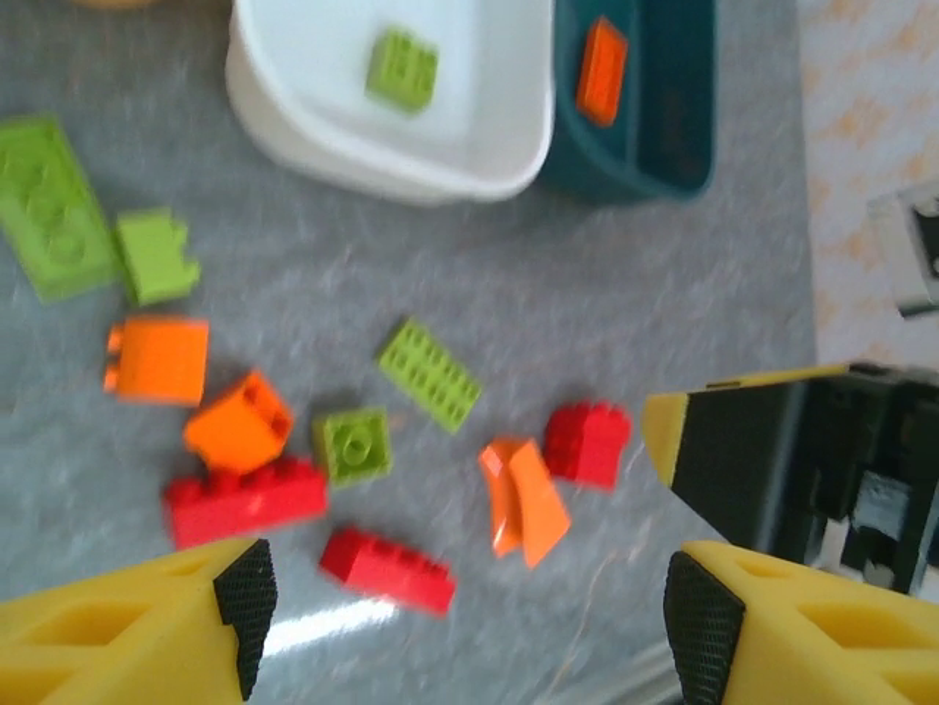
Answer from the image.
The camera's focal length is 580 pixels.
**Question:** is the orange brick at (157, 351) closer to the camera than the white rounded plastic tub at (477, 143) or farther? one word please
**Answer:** Closer

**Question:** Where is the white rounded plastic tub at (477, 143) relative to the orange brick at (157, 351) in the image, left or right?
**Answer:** Right

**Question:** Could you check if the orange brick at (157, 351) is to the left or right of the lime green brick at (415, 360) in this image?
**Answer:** Left

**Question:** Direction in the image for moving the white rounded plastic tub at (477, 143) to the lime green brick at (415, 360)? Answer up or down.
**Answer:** Down

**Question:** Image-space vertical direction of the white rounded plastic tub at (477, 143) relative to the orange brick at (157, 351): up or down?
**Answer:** Up

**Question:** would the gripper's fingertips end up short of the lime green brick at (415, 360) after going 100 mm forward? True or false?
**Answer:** True

